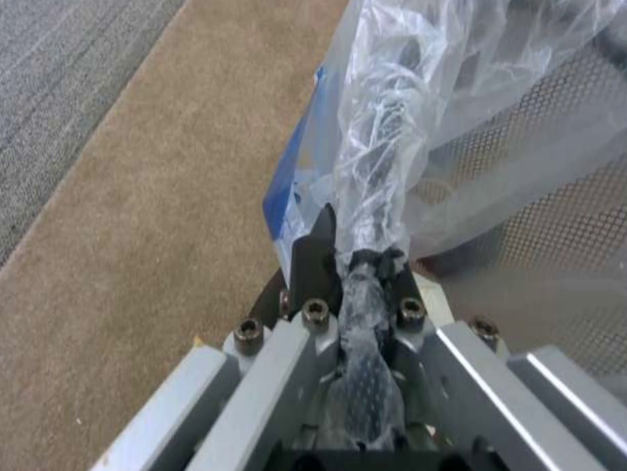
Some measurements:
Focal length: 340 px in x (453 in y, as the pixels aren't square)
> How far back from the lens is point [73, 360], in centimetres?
34.1 cm.
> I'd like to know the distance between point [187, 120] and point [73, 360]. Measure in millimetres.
309 mm.
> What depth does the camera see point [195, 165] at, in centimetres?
49.3 cm.
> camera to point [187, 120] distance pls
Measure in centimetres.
53.4 cm.
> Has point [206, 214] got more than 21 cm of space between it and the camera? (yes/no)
Yes.
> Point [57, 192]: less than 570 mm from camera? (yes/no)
Yes.
